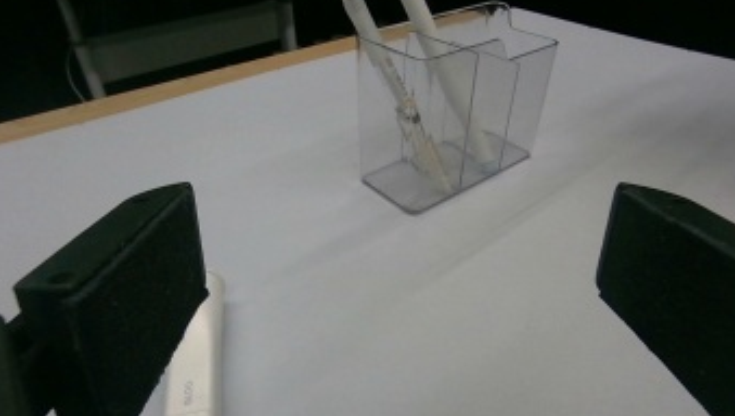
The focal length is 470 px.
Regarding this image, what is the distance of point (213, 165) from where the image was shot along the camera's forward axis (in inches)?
14.31

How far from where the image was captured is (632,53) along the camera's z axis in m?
0.555

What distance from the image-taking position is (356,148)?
38.2 centimetres

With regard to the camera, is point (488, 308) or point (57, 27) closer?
point (488, 308)

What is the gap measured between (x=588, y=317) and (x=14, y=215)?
36.2cm

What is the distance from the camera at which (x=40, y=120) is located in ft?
1.552

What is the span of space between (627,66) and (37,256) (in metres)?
0.571

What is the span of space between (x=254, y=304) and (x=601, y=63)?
478 millimetres

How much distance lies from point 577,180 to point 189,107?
347 mm

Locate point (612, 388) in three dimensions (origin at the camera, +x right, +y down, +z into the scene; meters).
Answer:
(0.109, 0.080, 0.204)

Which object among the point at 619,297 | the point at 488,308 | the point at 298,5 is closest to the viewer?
the point at 619,297

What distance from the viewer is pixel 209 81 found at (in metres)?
0.555

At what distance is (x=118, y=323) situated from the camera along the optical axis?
6.8 centimetres

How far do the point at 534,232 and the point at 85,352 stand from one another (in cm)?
27.0

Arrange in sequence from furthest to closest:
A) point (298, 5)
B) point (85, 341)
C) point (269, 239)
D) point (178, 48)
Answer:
point (298, 5)
point (178, 48)
point (269, 239)
point (85, 341)

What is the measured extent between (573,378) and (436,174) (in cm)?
14.4

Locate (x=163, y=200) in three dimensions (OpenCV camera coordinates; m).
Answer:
(-0.037, -0.001, 0.084)

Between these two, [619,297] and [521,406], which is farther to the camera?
[521,406]

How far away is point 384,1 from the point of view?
8.584 ft

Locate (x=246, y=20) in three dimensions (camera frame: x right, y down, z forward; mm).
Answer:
(-466, -719, 1835)

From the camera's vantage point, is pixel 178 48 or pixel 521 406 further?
pixel 178 48

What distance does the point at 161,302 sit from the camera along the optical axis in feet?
0.258

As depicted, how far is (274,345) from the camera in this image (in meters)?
0.226
